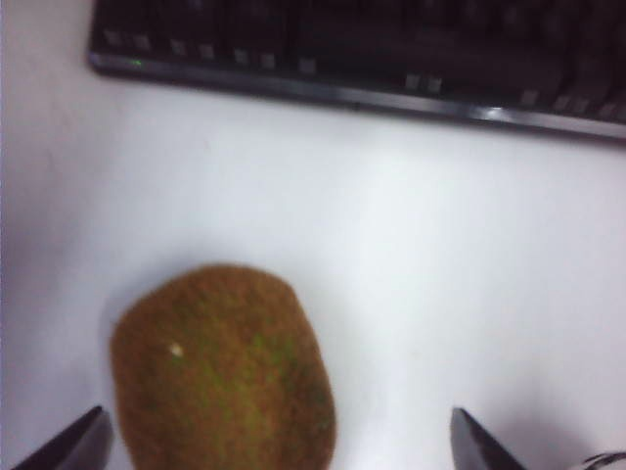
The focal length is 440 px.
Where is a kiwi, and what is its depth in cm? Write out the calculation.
Position in the image: (222, 389)
Edges: (112, 367), (324, 367)
Apparent span = 324 - 112 = 212 px
Actual span ≈ 5.5 cm
Depth = focal length · actual span / apparent span = 440 · 5.5 / 212 = 11.4 cm
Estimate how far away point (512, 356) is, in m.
0.180
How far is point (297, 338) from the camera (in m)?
0.120
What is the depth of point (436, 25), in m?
0.180
